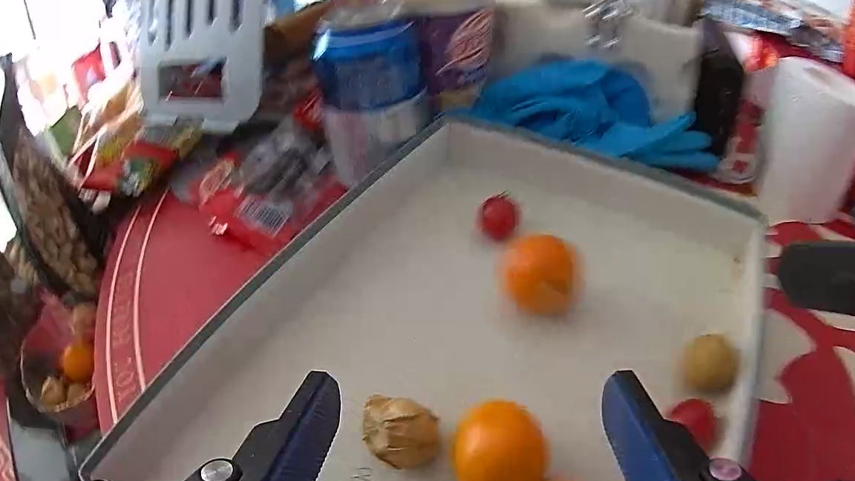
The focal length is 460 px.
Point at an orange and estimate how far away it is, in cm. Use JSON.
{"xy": [500, 451], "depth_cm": 13.5}
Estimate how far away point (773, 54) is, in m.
1.08
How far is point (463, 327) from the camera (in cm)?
20.8
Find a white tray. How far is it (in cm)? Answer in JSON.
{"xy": [593, 171], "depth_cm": 25.7}
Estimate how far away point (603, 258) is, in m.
0.24
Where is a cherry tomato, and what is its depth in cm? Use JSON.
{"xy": [498, 216], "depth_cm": 24.2}
